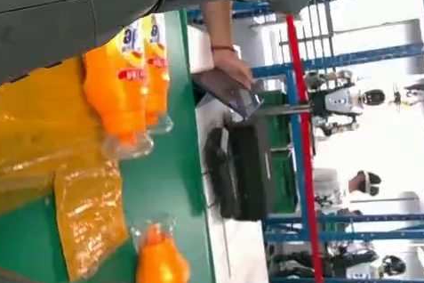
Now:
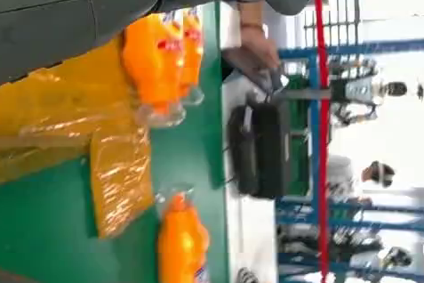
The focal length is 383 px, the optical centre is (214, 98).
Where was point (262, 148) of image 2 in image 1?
[242, 169]
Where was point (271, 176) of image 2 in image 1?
[253, 197]
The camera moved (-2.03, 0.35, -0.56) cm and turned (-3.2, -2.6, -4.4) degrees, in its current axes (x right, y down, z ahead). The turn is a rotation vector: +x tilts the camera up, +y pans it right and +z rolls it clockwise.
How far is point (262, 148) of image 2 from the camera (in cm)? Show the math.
Same point in image 1: (242, 169)
Lens distortion: small
Corrected for the turn = (242, 169) rotated by (3.2, 2.6, 4.4) degrees = (255, 150)
Shift in x = 255 - 262 = -7 px, too small to triangulate
Depth by eye ≈ 95.9 cm
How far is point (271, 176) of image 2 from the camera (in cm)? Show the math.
Same point in image 1: (253, 197)
Lens distortion: small
Corrected for the turn = (253, 197) rotated by (3.2, 2.6, 4.4) degrees = (263, 178)
Shift in x = 263 - 271 = -8 px, too small to triangulate
Depth by eye ≈ 95.6 cm
